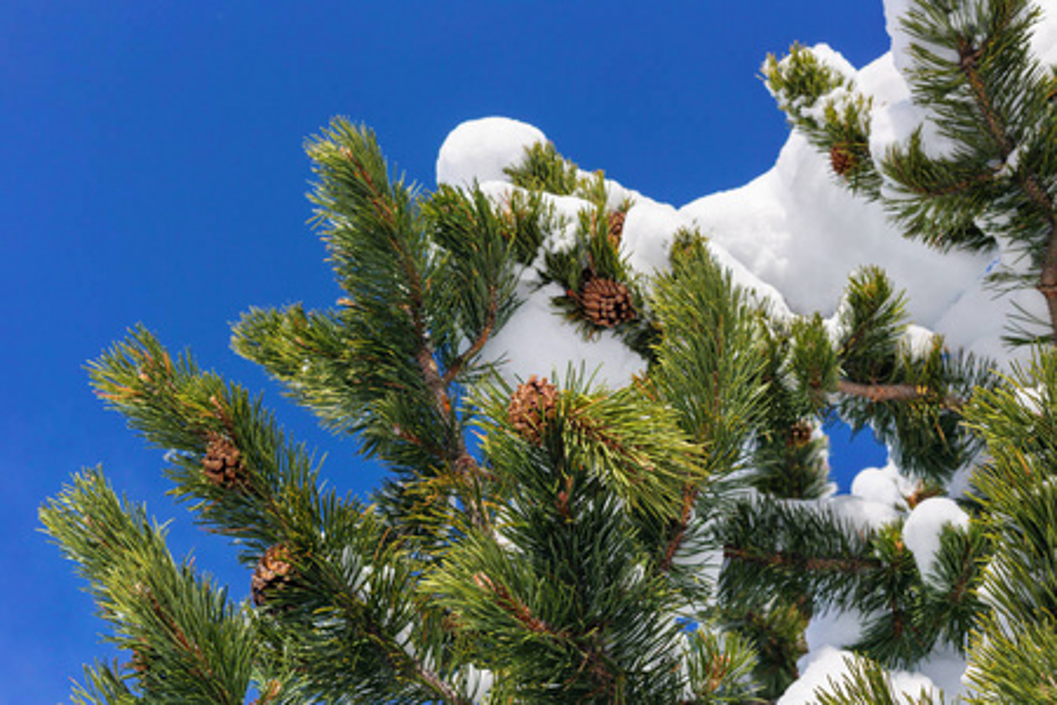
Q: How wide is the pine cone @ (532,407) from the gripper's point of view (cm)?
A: about 4.6 cm
